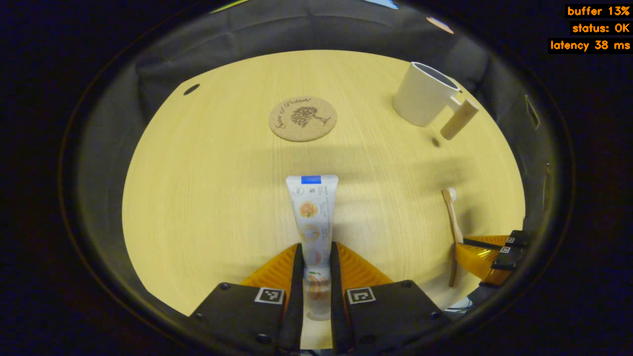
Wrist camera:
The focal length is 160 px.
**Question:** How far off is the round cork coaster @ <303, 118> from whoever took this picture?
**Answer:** 20.3 cm

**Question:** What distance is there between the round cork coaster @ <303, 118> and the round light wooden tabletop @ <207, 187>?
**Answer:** 16.5 cm

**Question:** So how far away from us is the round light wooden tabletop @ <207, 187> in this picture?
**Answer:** 16.9 cm

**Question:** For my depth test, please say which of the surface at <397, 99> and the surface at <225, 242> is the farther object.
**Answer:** the surface at <397, 99>

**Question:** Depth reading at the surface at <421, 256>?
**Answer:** 14.3 cm

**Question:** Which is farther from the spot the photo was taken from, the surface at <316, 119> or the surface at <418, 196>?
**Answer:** the surface at <316, 119>

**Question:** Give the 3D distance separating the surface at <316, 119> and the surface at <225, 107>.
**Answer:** 17.1 cm

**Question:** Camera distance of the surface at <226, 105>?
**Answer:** 22.1 cm

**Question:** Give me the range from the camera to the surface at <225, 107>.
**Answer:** 21.9 cm

